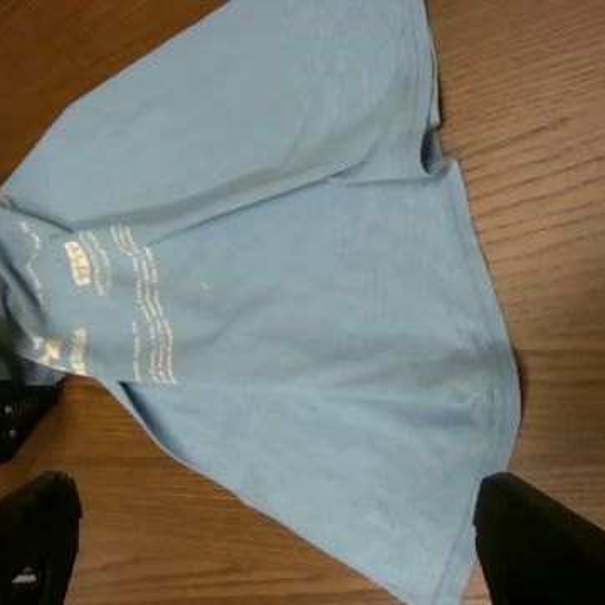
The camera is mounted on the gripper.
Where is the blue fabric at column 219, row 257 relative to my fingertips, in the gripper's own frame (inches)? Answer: left by 1.8 inches / down by 2.9 inches / forward by 12.8 inches
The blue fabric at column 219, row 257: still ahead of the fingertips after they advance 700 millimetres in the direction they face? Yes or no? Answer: no
